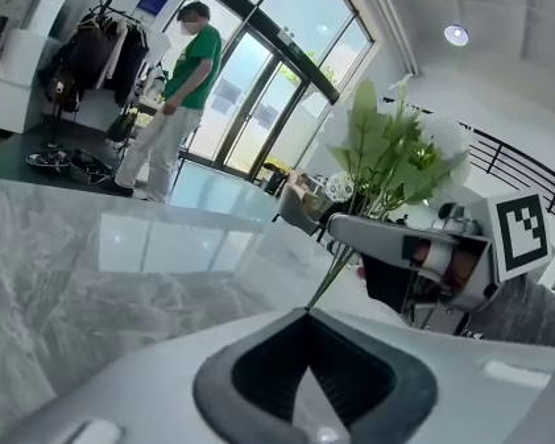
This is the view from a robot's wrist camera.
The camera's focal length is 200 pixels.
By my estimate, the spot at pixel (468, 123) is 269 cm from the camera.
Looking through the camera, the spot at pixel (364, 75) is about 348 cm away.
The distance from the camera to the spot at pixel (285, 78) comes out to 315 cm.
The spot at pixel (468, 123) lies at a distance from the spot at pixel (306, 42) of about 363 cm.
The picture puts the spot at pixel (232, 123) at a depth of 321 cm.
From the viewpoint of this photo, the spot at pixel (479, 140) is 257 cm away.
